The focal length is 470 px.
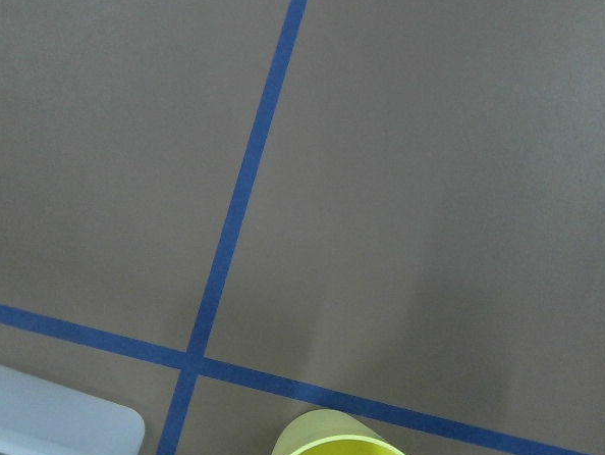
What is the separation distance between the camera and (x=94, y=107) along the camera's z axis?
272mm

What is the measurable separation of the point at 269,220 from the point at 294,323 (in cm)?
6.0

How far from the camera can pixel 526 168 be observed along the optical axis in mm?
284

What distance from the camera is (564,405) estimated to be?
0.881 feet

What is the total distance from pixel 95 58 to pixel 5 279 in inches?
5.23

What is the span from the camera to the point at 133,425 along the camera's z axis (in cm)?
23.1

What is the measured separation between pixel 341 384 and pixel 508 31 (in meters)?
0.24

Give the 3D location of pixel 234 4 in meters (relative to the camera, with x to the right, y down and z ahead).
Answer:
(-0.040, -0.133, 0.285)

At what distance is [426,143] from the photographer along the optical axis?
0.28 meters

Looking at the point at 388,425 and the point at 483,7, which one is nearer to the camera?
the point at 388,425

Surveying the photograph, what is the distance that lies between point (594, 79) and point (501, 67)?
0.198ft

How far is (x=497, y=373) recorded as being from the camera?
0.27 m

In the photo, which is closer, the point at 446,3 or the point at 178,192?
the point at 178,192

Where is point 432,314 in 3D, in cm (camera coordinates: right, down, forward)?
(7.4, 5.0, 27.0)

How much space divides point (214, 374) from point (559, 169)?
0.774 ft

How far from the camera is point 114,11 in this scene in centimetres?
27.9

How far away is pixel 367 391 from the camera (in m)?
0.26

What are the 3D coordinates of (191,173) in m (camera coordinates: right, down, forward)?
(-0.063, -0.030, 0.271)

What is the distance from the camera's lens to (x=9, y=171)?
264 millimetres

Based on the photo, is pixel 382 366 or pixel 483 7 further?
pixel 483 7

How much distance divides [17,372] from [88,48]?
7.23 inches
